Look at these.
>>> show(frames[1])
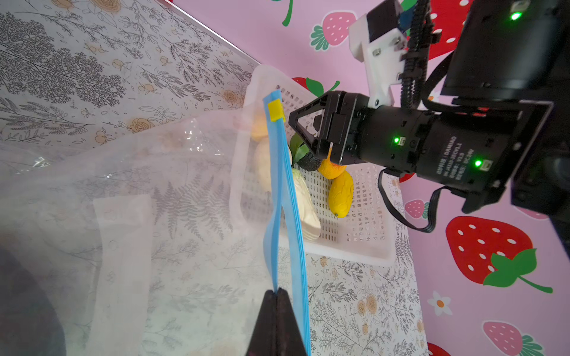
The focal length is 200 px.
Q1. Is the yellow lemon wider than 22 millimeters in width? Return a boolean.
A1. True

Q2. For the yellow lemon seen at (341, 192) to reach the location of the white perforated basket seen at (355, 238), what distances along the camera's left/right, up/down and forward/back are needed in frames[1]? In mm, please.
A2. 35 to the right, 98 down, 12 forward

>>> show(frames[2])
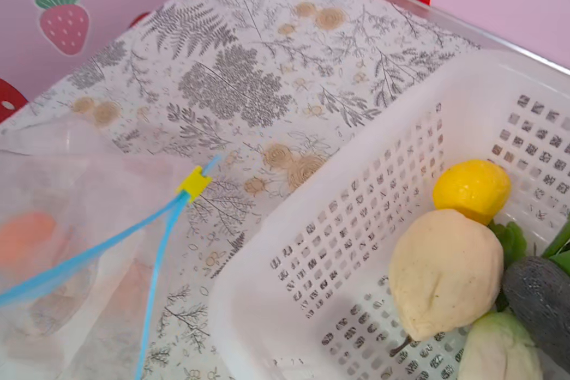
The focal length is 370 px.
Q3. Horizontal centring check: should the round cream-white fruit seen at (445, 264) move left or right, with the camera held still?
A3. left

